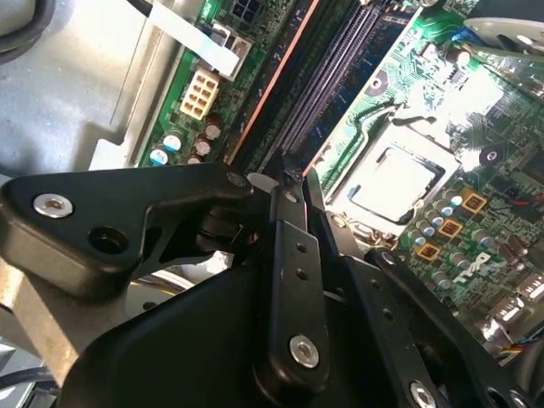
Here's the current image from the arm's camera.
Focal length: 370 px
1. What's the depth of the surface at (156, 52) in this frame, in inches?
The surface at (156, 52) sits about 6.6 inches away.
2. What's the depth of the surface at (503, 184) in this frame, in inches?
The surface at (503, 184) sits about 7.7 inches away.
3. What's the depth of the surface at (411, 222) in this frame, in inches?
The surface at (411, 222) sits about 7.8 inches away.
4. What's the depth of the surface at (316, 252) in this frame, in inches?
The surface at (316, 252) sits about 3.8 inches away.
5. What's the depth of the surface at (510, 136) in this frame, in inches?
The surface at (510, 136) sits about 7.1 inches away.
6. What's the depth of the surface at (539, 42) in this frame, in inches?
The surface at (539, 42) sits about 4.2 inches away.
